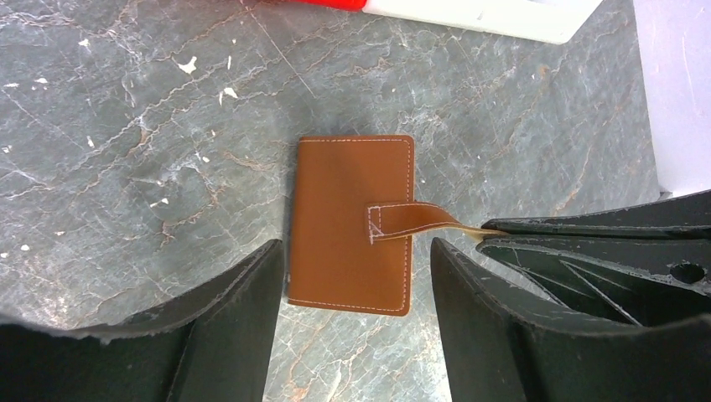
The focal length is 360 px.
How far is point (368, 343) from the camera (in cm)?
27.1
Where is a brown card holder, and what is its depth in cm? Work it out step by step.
Location: (359, 213)
Edges: (292, 217), (500, 233)
Apparent size = sqrt((500 - 292)**2 + (233 - 217)**2) = 209 px
Physical size ~ 11.9 cm
Distance from the camera = focal length * physical size / apparent size = 360 * 11.9 / 209 = 20.5 cm
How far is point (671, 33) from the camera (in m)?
0.510
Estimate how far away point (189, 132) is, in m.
0.201
